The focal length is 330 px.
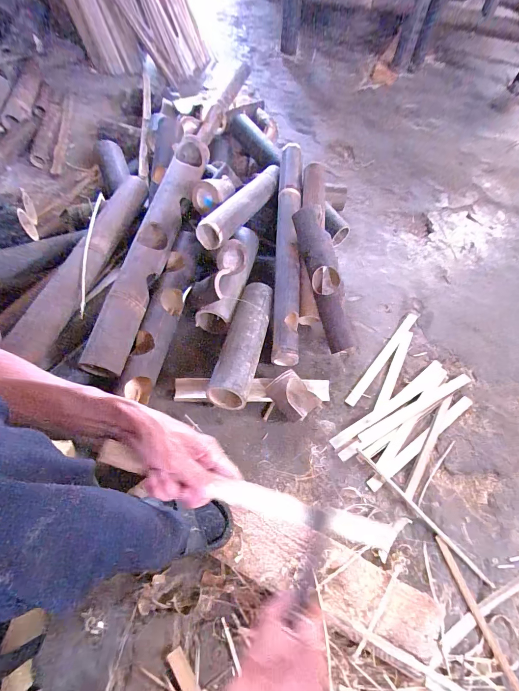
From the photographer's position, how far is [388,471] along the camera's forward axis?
0.642 metres

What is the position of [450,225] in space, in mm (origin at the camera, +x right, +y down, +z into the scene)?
(637, -378, 1138)

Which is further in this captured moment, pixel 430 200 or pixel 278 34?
pixel 278 34

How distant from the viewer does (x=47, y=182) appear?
1127mm

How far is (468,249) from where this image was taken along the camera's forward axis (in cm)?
107.1

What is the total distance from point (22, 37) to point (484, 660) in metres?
2.533

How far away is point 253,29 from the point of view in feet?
6.328

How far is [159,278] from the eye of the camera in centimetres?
76.7

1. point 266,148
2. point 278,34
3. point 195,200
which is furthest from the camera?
point 278,34

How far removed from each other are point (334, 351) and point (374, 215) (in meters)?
0.572

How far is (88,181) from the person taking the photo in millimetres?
1157

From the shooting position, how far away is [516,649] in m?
0.482

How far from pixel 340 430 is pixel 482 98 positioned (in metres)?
2.090

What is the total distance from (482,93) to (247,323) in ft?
6.618

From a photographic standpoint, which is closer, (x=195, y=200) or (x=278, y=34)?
(x=195, y=200)

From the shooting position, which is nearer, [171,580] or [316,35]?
[171,580]

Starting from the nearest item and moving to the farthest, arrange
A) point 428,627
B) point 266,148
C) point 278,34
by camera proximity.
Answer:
point 428,627
point 266,148
point 278,34

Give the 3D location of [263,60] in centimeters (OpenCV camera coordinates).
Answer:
(2.3, -141.8, 189.9)

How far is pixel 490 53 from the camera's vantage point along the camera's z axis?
5.737 ft

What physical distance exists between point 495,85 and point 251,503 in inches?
92.98

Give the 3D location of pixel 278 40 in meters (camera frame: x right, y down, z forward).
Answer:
(0.096, -1.488, 1.871)

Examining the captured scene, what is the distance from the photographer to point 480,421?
724 millimetres

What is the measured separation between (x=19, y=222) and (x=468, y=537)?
3.951 ft
